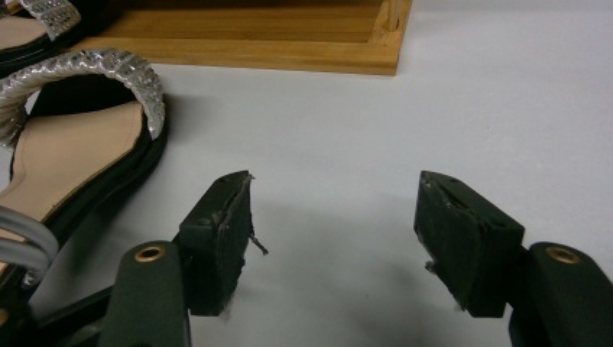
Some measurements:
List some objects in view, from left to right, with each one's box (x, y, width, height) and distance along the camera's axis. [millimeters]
- black sandal: [0, 49, 168, 263], 177 mm
- wooden tray: [75, 0, 336, 75], 216 mm

